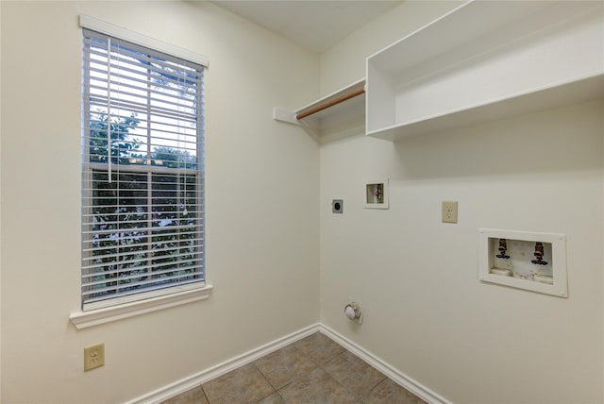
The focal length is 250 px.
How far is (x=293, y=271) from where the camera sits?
6.83 feet

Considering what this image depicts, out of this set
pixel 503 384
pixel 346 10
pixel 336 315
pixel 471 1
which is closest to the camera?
pixel 471 1

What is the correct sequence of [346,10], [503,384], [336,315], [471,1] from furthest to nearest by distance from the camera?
[336,315] > [346,10] > [503,384] > [471,1]

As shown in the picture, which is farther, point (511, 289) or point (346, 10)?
point (346, 10)

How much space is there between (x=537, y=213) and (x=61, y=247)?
2194 mm

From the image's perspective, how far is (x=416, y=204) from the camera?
1546 millimetres

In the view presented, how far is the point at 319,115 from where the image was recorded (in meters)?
2.05

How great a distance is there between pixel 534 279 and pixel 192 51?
2.19m

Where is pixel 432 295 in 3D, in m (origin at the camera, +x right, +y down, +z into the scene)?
(0.76, 0.55, 1.48)

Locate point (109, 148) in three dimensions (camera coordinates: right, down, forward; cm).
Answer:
(-100, -28, 132)

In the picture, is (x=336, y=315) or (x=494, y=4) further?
(x=336, y=315)

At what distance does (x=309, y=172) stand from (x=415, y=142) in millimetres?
893

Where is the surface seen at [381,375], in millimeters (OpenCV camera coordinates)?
(532, 1155, 1690)

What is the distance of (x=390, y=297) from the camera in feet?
5.60

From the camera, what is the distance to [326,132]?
218 centimetres

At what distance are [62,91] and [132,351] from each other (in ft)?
4.53

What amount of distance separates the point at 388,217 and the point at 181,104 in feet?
4.93

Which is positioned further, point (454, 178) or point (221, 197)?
point (221, 197)

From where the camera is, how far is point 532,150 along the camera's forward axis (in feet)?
3.67

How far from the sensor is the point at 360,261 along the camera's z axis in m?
1.91

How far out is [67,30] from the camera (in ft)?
3.99

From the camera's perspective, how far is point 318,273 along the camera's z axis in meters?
2.27

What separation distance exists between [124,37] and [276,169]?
1.15 m
